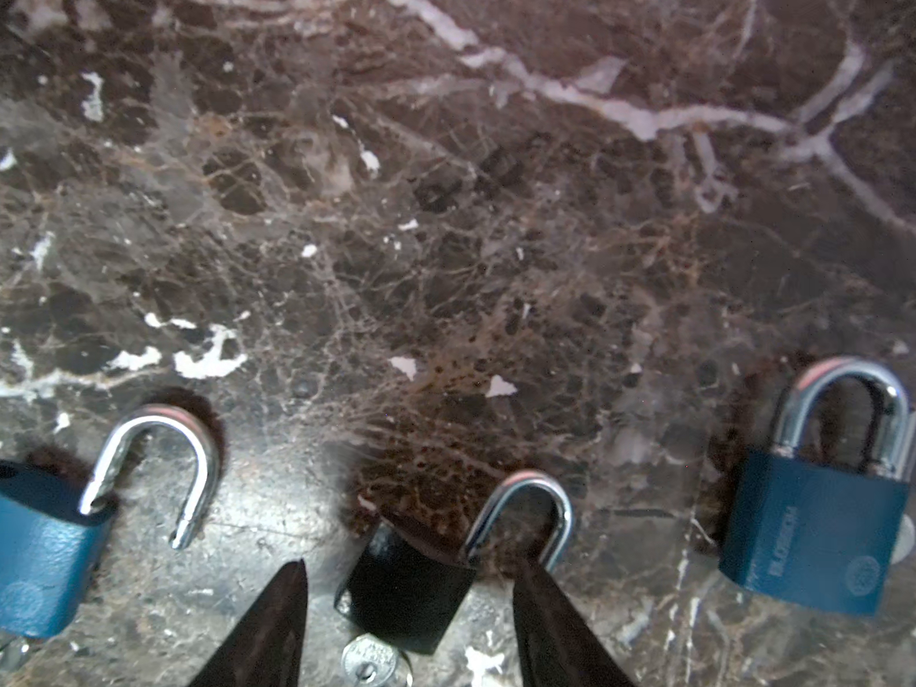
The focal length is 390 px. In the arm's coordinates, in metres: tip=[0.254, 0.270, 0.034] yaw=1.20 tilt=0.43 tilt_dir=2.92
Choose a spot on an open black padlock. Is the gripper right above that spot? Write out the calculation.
Open black padlock: at (407, 591)
Spot straight below the gripper: (404, 563)
Offset right in the picture: about 0.001 m
Offset up in the picture: about -0.007 m
Picture right, in the arm's axes = (cos(yaw), sin(yaw)) = (cos(1.20), sin(1.20)) = (0.362, 0.932)
Picture up, in the arm's axes = (-sin(yaw), cos(yaw)) = (-0.932, 0.362)
Move = offset right * picture right + offset up * picture up = 0.001 * (0.362, 0.932) + (-0.007) * (-0.932, 0.362) = (0.007, -0.002) m
New position = tip + move = (0.254, 0.270) + (0.007, -0.002) = (0.261, 0.268) m
Distance to move = sqrt(0.007^2 + (-0.002)^2) = 0.007 m
Lined up (within 0.02 m)? 0.007 < 0.02, so yes
